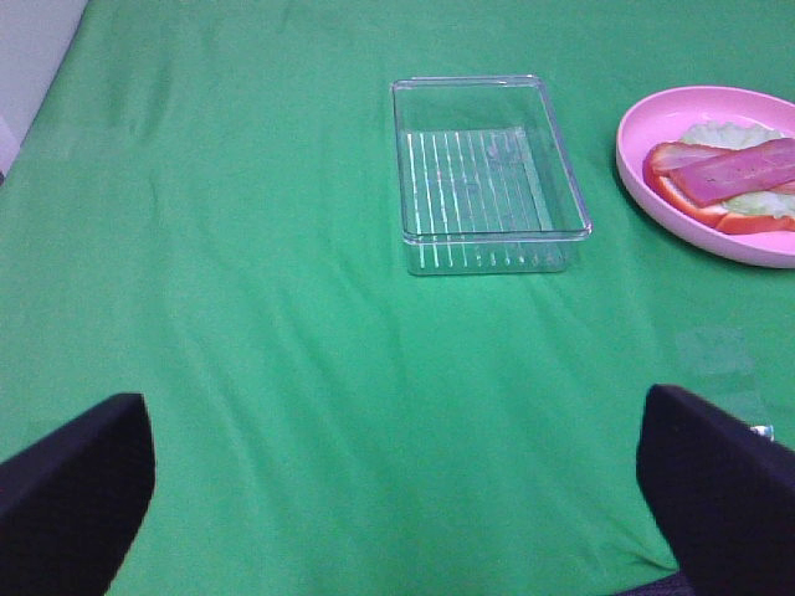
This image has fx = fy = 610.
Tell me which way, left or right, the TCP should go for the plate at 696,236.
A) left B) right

B)

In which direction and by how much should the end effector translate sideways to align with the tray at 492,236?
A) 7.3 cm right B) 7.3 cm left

A)

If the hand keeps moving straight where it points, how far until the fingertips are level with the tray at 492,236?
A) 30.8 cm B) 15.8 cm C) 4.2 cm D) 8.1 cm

A)

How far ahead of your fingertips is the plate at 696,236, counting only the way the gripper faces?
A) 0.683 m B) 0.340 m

B)

